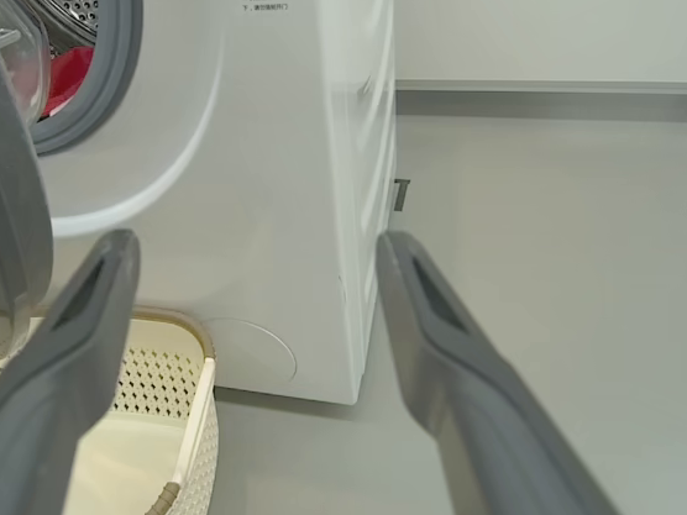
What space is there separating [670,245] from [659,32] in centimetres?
28.3

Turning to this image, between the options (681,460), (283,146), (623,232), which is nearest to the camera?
(283,146)

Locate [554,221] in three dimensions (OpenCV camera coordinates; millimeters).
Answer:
(223, -41, 712)

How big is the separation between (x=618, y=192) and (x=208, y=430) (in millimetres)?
553

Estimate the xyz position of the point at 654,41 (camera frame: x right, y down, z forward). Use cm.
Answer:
(37.3, -26.4, 78.9)

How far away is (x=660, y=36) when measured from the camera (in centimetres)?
78.5

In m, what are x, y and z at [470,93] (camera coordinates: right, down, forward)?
(0.185, -0.246, 0.938)

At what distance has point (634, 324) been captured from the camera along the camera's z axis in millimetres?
603

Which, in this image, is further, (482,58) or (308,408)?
(482,58)

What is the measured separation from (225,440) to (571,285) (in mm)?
360

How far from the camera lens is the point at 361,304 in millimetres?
491

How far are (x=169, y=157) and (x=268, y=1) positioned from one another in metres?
0.13

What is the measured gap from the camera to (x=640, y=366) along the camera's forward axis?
0.57m

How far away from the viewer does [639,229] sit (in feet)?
2.29

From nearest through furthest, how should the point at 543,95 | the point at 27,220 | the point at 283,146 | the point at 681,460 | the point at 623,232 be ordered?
1. the point at 27,220
2. the point at 283,146
3. the point at 681,460
4. the point at 623,232
5. the point at 543,95

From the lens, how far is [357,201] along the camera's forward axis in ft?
1.38

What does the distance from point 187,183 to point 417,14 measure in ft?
1.71

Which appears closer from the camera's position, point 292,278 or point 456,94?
point 292,278

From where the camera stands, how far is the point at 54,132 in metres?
0.39

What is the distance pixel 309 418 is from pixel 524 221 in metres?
0.34

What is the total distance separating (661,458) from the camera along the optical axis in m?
0.51

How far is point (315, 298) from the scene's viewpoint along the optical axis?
1.445 feet
